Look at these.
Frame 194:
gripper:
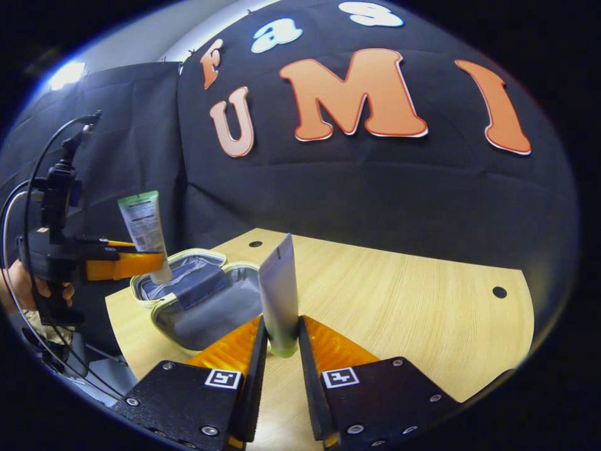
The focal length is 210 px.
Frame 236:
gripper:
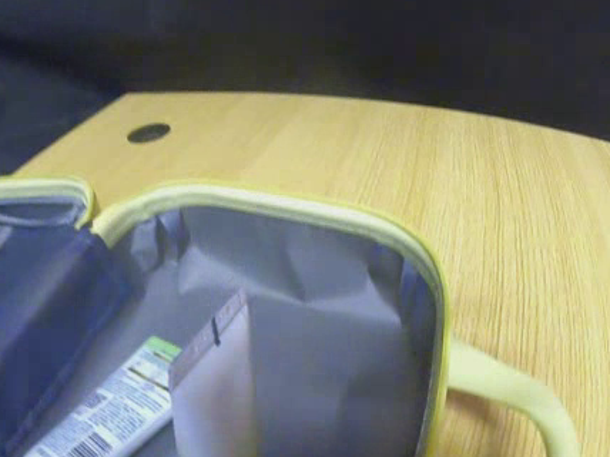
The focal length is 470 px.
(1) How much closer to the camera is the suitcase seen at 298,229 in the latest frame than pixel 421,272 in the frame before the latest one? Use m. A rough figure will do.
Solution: 0.19 m
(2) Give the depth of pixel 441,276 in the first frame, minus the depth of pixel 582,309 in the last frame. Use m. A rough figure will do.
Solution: 0.14 m
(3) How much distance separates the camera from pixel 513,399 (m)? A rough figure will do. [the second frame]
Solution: 0.18 m
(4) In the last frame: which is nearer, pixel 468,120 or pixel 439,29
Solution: pixel 439,29
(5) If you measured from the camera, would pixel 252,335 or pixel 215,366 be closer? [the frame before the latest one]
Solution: pixel 215,366
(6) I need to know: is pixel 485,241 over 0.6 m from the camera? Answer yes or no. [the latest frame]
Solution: no
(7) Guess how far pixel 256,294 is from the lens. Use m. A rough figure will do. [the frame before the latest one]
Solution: 0.45 m
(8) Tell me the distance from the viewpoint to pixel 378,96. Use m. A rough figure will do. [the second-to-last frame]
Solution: 0.34 m
